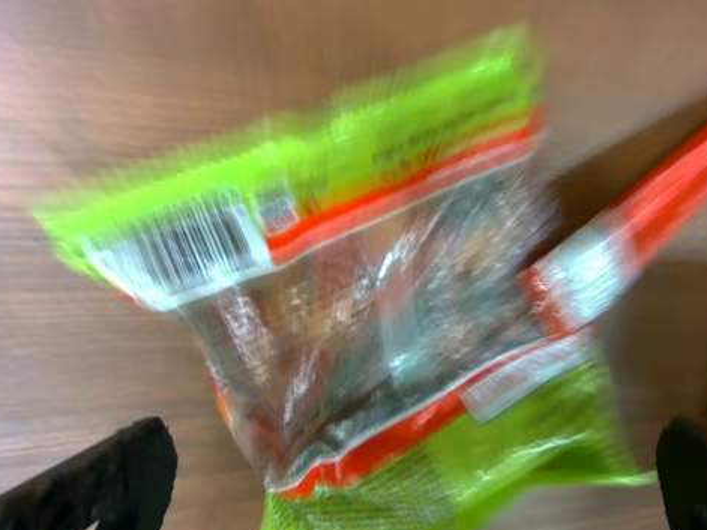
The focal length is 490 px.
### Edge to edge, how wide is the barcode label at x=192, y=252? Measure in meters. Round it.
Somewhere near 0.02 meters.

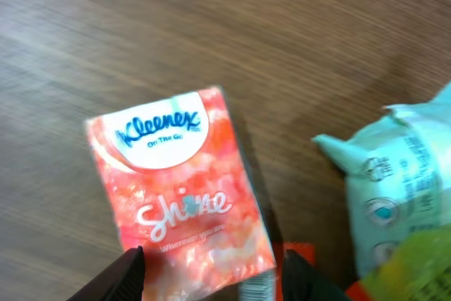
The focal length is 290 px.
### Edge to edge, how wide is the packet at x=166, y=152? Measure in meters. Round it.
Somewhere near 0.05 meters.

